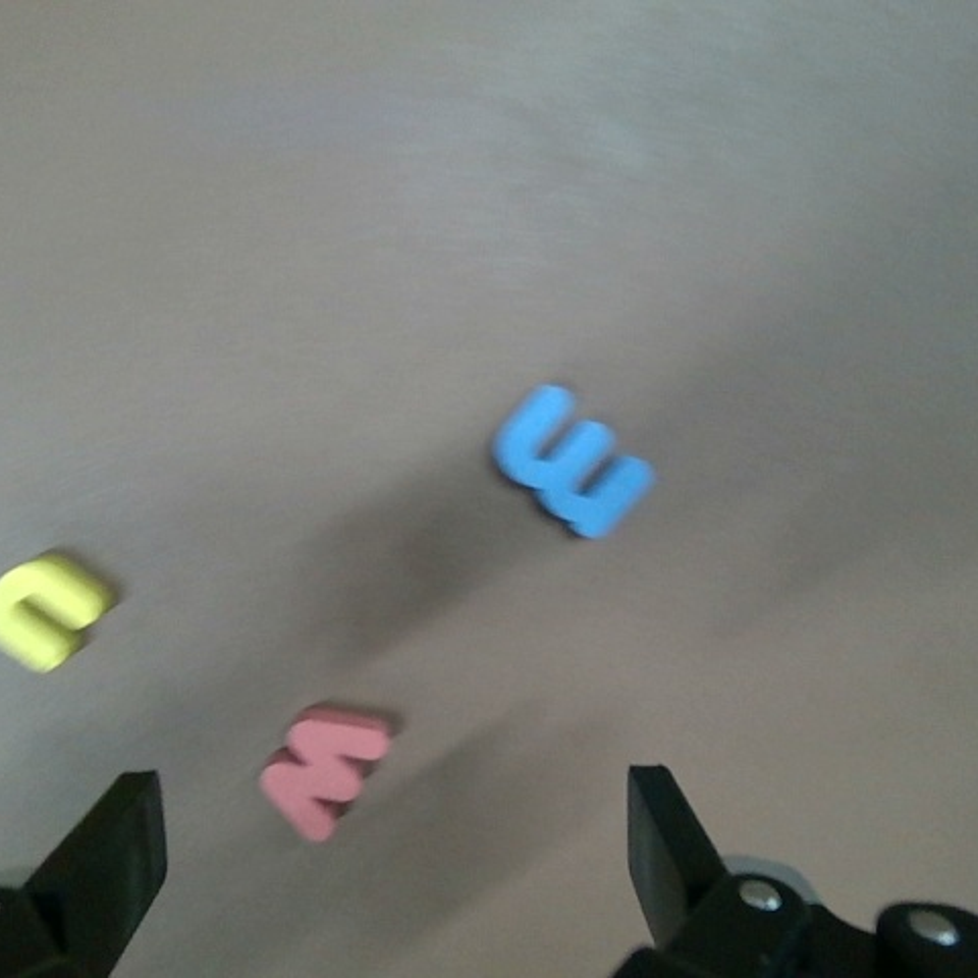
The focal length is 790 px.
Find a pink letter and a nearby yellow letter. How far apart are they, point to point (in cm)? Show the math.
Pink letter: pixel (322, 769), depth ≈ 20.9 cm
Nearby yellow letter: pixel (43, 610), depth ≈ 19.9 cm
Offset in the image plane ≈ 8.2 cm
Depth offset = 20.9 - 19.9 = 1.0 cm
Distance = sqrt(offset in the image plane^2 + depth offset^2) = sqrt(8.2^2 + 1.0^2) = 8.3 cm
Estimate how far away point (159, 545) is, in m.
0.202
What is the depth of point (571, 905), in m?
0.226
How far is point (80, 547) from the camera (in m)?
0.201
